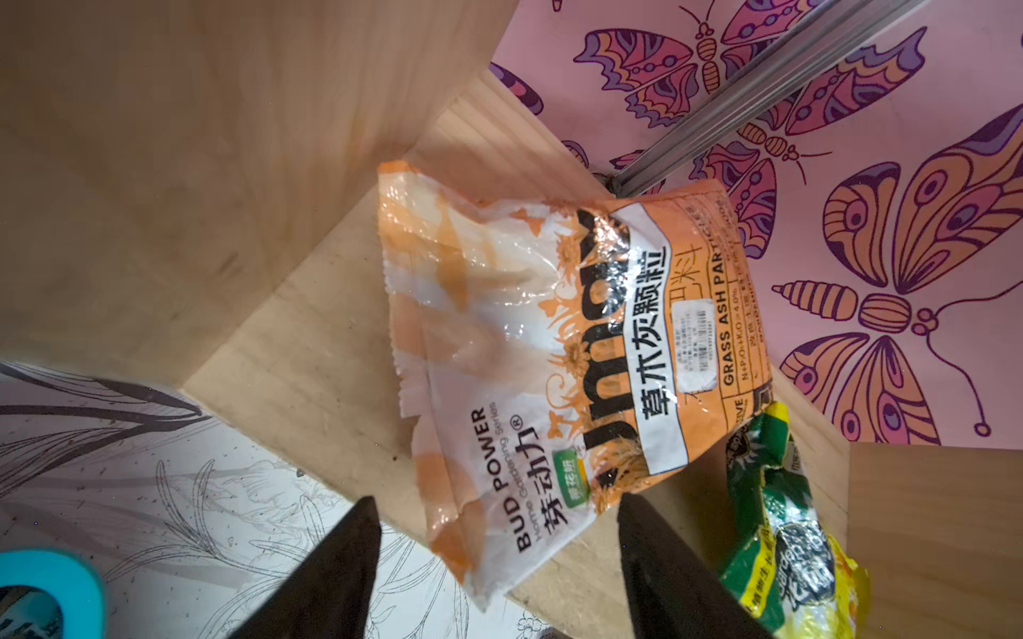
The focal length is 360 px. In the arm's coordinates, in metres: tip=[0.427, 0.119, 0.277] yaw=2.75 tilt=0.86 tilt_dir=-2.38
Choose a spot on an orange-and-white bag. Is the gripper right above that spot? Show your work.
Orange-and-white bag: pixel (581, 353)
Where the gripper would land: (473, 503)
Gap right in the image ≈ 0.043 m
Gap up in the image ≈ 0.049 m
Image right, in the arm's axes = (cos(yaw), sin(yaw)) = (cos(2.75), sin(2.75)) = (-0.924, 0.382)
Image up, in the arm's axes = (-sin(yaw), cos(yaw)) = (-0.382, -0.924)
Move = gap right * image right + gap up * image up = 0.043 * (-0.924, 0.382) + 0.049 * (-0.382, -0.924) = (-0.058, -0.029) m
New position = tip + move = (0.427, 0.119) + (-0.058, -0.029) = (0.369, 0.090) m
Length of the move = sqrt((-0.058)^2 + (-0.029)^2) = 0.065 m
Lined up (within 0.02 m)? 0.065 >= 0.02, so no
